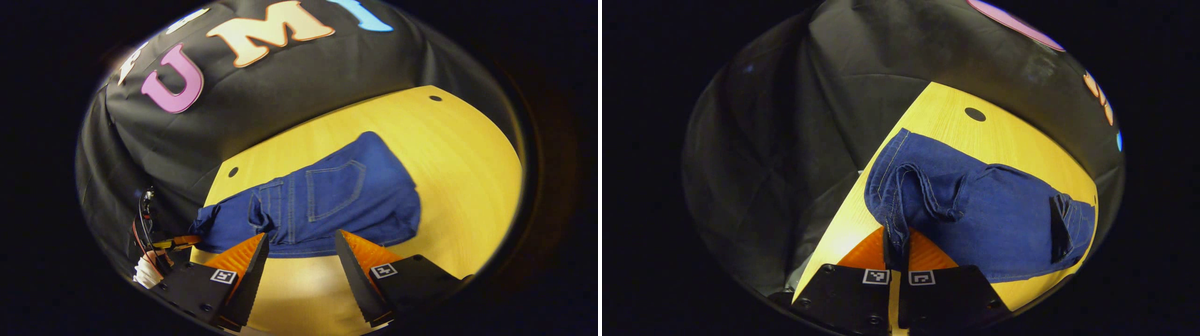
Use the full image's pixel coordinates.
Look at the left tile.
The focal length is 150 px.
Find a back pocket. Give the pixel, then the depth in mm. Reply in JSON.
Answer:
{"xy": [334, 189], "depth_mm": 288}

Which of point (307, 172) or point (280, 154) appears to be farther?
point (280, 154)

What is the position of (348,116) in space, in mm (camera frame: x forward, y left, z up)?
(480, -173, 217)

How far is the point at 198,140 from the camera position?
570 millimetres

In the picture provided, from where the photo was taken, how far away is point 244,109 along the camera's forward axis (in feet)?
1.68

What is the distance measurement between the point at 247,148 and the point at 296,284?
2.084ft

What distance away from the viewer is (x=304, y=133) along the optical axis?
52.9cm

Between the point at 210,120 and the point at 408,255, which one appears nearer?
the point at 408,255

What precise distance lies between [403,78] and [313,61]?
1.325 ft

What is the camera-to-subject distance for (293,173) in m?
0.37

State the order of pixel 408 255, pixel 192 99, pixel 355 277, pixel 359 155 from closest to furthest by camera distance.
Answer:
pixel 355 277
pixel 408 255
pixel 359 155
pixel 192 99

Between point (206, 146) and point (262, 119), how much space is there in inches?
12.09

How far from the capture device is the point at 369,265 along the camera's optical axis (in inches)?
2.92

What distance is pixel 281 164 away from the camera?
45.7 cm

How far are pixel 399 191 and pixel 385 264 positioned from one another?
182 millimetres

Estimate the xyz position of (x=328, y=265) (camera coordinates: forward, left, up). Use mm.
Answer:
(197, -47, -173)

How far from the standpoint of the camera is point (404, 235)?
17.8 centimetres

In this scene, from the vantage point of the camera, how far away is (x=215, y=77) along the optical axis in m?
0.37
